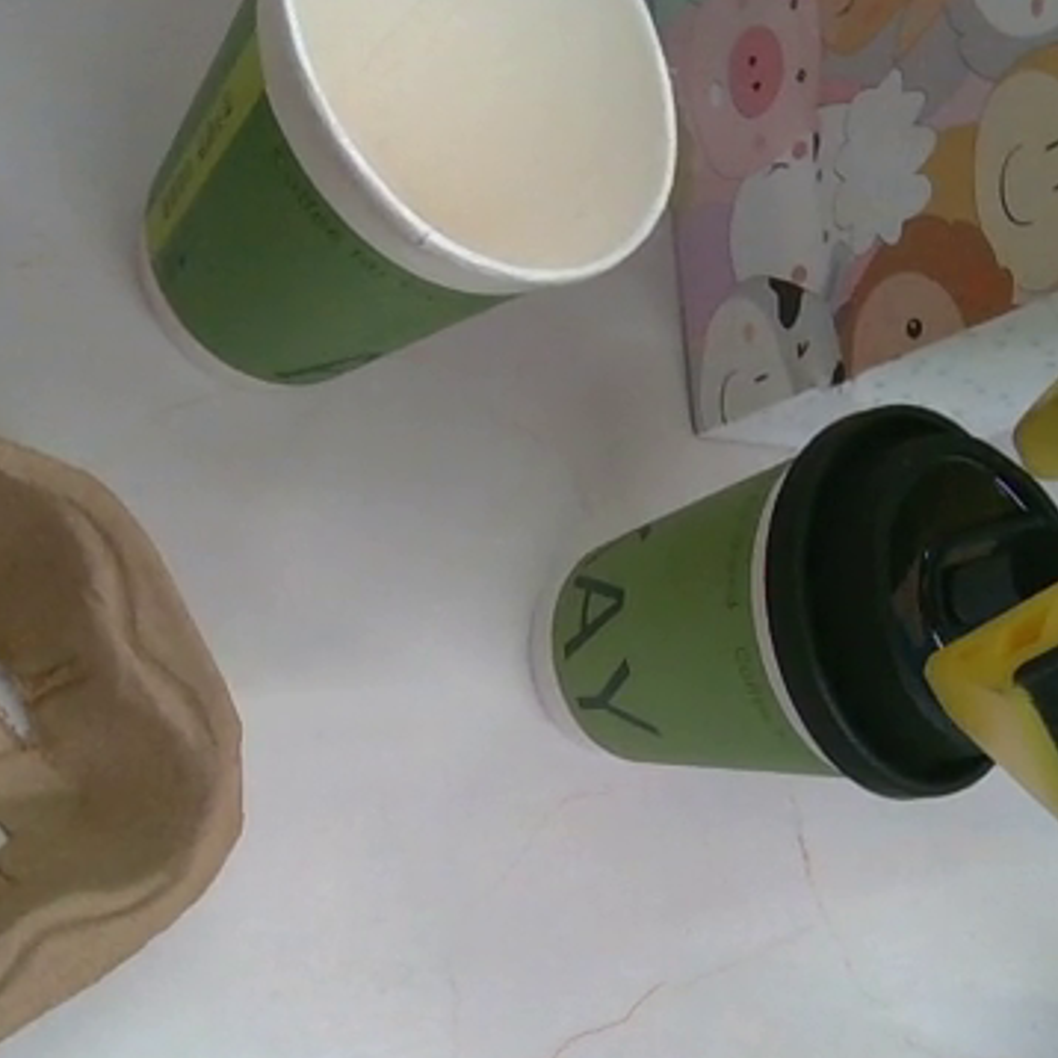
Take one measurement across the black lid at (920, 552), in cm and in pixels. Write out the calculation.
True size: about 7.8 cm
Edge pixels: (829, 754), (972, 439)
Apparent size = sqrt((972 - 829)^2 + (754 - 439)^2) = 346 px
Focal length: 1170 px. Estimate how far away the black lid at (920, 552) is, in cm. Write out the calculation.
Depth = focal length * true size / apparent size = 1170 * 7.8 / 346 = 26.4 cm
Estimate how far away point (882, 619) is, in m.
0.235
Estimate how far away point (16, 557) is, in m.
0.235
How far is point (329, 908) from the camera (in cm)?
29.3
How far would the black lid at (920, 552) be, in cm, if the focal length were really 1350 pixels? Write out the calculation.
Depth = focal length * true size / apparent size = 1350 * 7.8 / 346 = 30.4 cm
